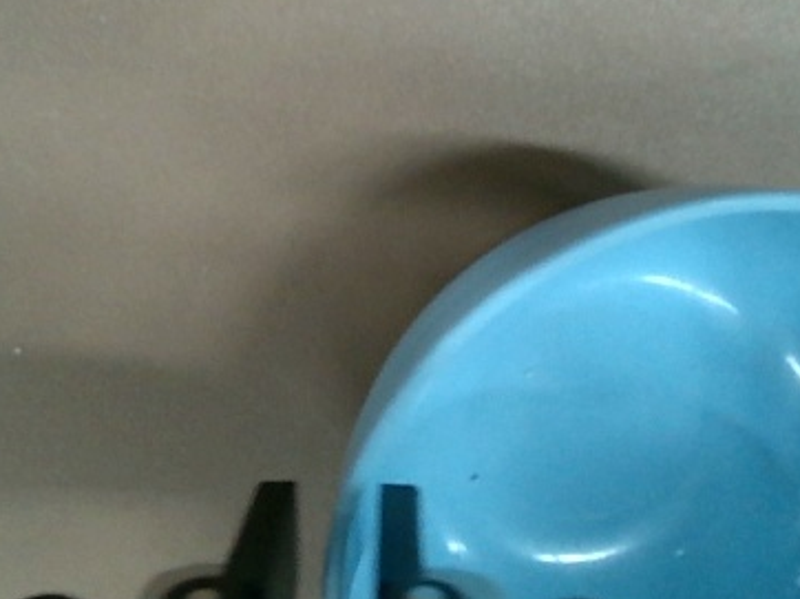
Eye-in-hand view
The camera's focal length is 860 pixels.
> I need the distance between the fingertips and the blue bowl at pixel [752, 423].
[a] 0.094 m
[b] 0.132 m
a
